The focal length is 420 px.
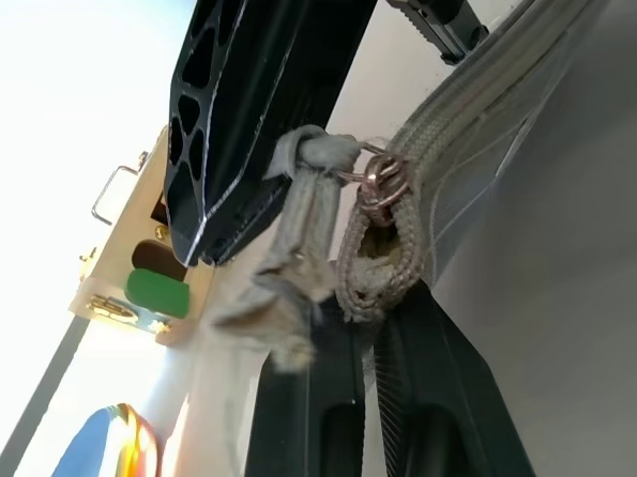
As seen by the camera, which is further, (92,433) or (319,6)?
(92,433)

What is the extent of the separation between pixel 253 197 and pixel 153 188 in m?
0.497

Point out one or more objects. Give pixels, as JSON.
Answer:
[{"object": "grey plaid fabric pouch", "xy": [488, 122]}]

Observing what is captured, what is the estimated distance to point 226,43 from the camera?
77 mm

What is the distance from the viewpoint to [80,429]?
0.461 meters

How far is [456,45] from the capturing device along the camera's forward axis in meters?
0.137

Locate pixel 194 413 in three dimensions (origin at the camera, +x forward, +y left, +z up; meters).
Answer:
(0.377, 0.111, -0.157)

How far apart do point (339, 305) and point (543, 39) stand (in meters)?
0.069

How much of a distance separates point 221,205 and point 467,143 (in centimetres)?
5.1

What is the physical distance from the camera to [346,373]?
6.2 centimetres

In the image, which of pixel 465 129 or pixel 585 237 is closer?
pixel 465 129

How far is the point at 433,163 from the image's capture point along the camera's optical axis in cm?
8.0

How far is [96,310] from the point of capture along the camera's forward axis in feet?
1.661

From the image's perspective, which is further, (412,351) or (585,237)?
(585,237)

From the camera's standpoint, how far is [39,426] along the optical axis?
2.094ft

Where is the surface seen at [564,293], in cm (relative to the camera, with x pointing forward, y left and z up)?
(13.8, -8.1, -1.8)

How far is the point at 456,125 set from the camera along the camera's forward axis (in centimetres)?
8.2
